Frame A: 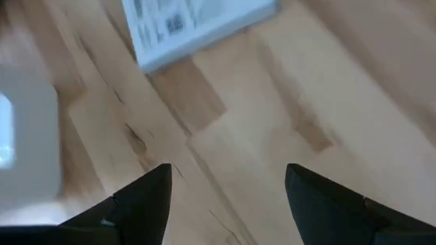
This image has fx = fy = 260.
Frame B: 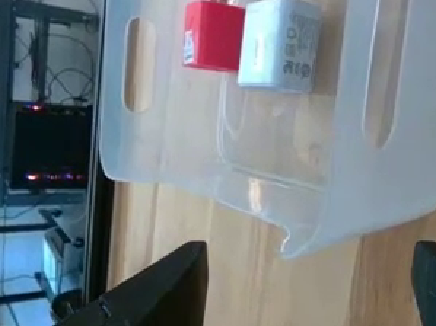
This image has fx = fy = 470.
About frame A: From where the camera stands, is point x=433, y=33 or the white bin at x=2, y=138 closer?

point x=433, y=33

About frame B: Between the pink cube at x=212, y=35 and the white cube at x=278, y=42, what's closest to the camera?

white cube

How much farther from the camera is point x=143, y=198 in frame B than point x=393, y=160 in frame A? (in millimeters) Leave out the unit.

282

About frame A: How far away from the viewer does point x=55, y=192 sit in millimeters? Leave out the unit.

237

